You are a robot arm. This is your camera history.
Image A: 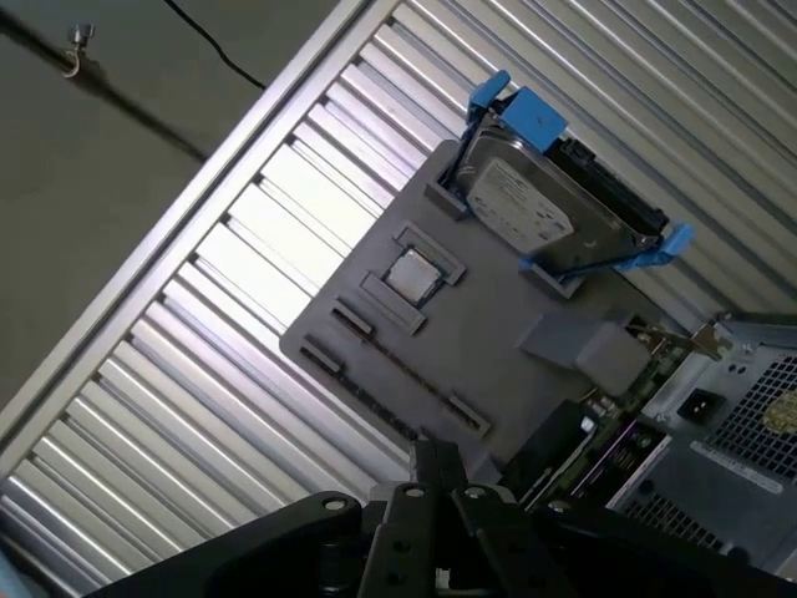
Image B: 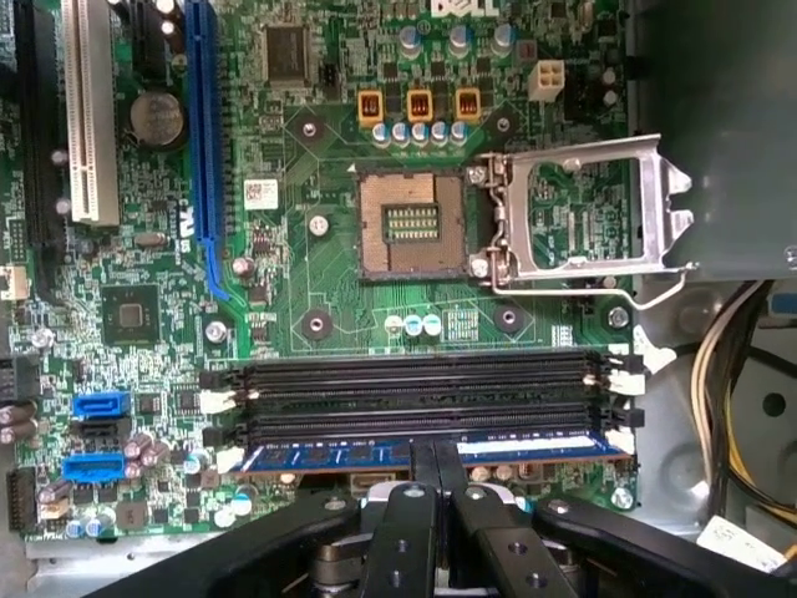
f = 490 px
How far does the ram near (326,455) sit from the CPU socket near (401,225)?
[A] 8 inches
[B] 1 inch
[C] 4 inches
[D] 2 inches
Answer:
C
